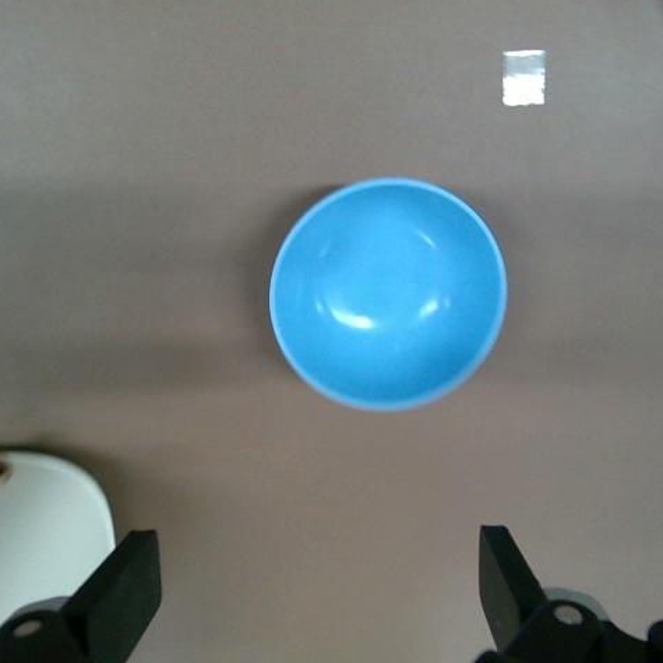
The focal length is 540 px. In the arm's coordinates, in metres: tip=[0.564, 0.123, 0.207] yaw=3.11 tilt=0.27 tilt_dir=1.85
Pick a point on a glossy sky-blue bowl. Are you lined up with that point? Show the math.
Glossy sky-blue bowl: pixel (387, 293)
Where the gripper would land: (313, 335)
Error right in the picture: about 0.048 m
Error up in the picture: about 0.020 m
Picture right, in the arm's axes = (cos(yaw), sin(yaw)) = (cos(3.11), sin(3.11)) = (-1.000, 0.032)
Picture up, in the arm's axes = (-sin(yaw), cos(yaw)) = (-0.032, -1.000)
Move = error right * picture right + error up * picture up = 0.048 * (-1.000, 0.032) + 0.020 * (-0.032, -1.000) = (-0.049, -0.018) m
Target = tip + move = (0.564, 0.123) + (-0.049, -0.018) = (0.515, 0.105) m
Distance to move = sqrt((-0.049)^2 + (-0.018)^2) = 0.052 m
Lined up (within 0.02 m)? 0.052 >= 0.02, so no
